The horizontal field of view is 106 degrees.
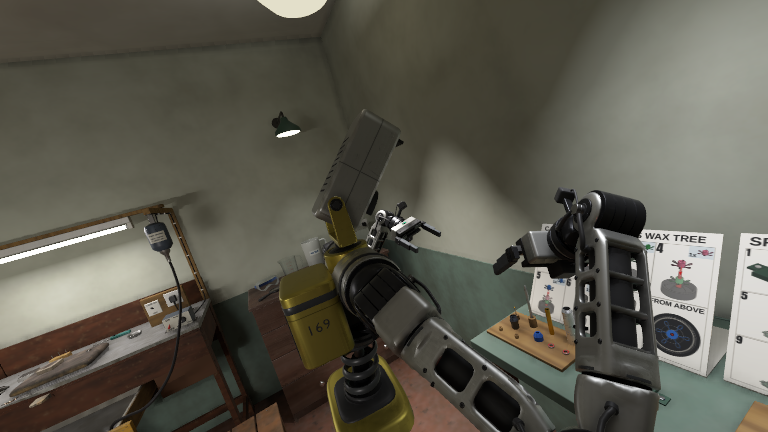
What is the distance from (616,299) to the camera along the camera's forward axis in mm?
318

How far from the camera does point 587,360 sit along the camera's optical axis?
0.999ft

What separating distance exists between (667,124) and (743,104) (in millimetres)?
121

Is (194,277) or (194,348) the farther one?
(194,277)

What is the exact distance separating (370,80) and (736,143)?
1.686 meters

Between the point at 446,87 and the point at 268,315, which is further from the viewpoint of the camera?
the point at 268,315

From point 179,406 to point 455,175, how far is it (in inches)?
95.19

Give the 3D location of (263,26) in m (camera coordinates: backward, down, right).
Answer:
(-2.002, -1.307, -0.831)

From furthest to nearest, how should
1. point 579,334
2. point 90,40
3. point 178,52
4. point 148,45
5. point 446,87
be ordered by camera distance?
point 178,52
point 148,45
point 90,40
point 446,87
point 579,334

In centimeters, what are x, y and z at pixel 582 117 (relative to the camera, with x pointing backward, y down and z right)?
(-87.0, -29.5, 59.5)

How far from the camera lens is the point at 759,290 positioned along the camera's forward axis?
56.8cm

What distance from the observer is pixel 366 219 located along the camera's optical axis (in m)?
2.574

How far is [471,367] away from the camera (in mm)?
354

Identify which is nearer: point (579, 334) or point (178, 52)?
point (579, 334)

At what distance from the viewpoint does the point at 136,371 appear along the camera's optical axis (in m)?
1.474

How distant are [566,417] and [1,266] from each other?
3.086m

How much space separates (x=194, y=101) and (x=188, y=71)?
201 millimetres

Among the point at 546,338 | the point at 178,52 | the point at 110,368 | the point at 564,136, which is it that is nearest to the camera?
the point at 546,338

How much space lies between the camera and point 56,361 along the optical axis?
4.884 feet

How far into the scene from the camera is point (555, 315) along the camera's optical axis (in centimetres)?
89.8

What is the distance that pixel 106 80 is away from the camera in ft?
5.958

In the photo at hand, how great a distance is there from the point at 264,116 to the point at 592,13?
2.061 metres

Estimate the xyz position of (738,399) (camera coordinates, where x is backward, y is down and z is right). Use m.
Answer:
(-0.548, 0.346, 0.669)
